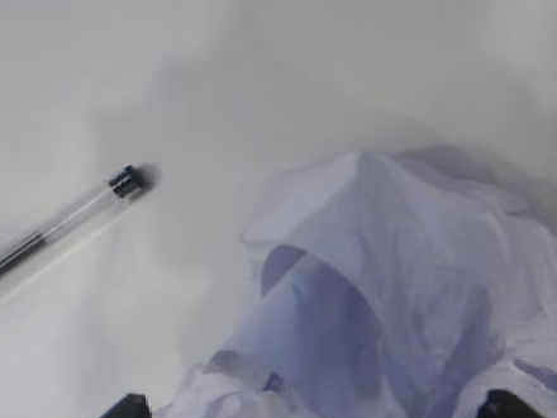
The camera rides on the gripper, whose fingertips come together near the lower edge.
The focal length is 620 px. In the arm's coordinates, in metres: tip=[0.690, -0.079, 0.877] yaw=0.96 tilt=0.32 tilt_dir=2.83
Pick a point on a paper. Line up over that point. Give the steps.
Paper: pixel (403, 381)
Where the gripper would land: (310, 409)
Gap right in the picture ≈ 0.019 m
Gap up in the picture ≈ 0.003 m
Picture right, in the arm's axes = (cos(yaw), sin(yaw)) = (cos(0.96), sin(0.96)) = (0.574, 0.819)
Picture up, in the arm's axes = (-sin(yaw), cos(yaw)) = (-0.819, 0.574)
Move = gap right × picture right + gap up × picture up = 0.019 × (0.574, 0.819) + 0.003 × (-0.819, 0.574) = (0.008, 0.017) m
Goal = tip + move = (0.690, -0.079) + (0.008, 0.017) = (0.698, -0.062) m
Distance to move = √(0.008² + 0.017²) = 0.019 m
Lined up to begin with (within 0.02 m)? 0.019 < 0.02, so yes
